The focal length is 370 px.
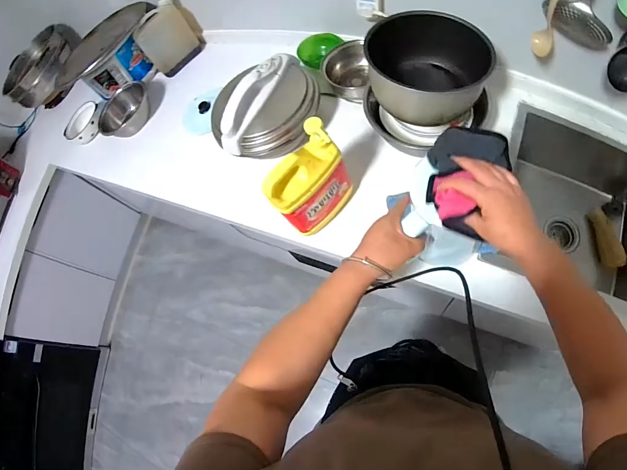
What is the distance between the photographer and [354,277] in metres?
0.451

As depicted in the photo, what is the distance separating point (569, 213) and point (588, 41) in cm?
50.1

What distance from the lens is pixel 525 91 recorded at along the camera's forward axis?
29.62 inches

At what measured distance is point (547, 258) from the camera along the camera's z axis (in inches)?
14.26

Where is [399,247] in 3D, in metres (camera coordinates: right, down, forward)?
(0.111, 0.015, 0.471)

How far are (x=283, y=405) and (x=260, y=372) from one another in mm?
47

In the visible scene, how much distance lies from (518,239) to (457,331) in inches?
47.79

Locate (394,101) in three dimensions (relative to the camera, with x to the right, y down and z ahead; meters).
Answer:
(0.137, -0.248, 0.634)

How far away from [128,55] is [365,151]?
2.770 ft

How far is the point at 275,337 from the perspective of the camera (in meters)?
0.410

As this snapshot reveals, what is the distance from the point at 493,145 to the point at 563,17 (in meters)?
0.349

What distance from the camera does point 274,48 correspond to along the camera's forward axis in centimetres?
101.7

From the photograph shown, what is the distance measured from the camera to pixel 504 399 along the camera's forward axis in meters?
1.128

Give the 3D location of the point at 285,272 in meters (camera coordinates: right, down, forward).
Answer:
(-0.114, 0.153, 1.524)

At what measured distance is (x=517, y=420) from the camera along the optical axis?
42.54 inches

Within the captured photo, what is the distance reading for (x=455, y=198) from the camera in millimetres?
449

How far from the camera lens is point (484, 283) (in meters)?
0.657
